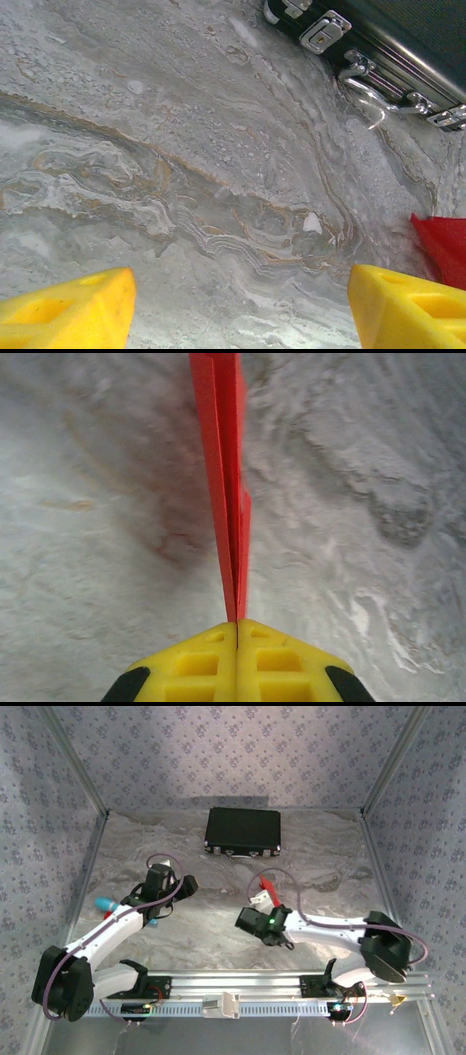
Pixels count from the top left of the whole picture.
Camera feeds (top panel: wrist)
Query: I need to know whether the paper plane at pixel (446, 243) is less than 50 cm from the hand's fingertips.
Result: yes
